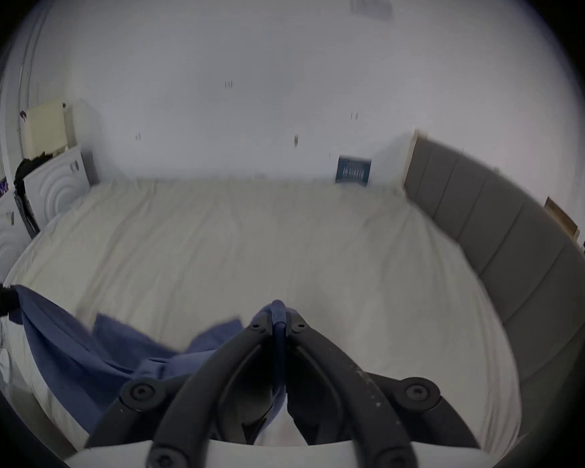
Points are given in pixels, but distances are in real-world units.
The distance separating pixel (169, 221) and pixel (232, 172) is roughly 521 mm.
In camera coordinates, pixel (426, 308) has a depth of 326 mm.
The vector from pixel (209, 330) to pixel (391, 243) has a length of 503 mm.
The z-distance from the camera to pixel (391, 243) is 501 mm.
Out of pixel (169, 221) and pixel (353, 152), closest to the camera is pixel (169, 221).
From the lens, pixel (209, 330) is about 287 mm away.
